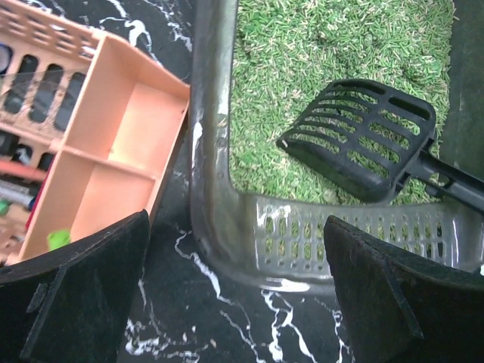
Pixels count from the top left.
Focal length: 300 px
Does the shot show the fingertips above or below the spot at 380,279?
above
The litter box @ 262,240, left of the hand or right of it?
right
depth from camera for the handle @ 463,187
229 mm
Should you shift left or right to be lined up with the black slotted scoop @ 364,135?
right
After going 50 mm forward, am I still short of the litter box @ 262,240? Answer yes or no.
no
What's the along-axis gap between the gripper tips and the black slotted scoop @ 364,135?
103 mm
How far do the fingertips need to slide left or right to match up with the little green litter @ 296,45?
56 mm right
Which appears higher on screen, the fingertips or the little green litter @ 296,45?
the little green litter @ 296,45
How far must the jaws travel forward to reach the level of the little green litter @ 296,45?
193 mm
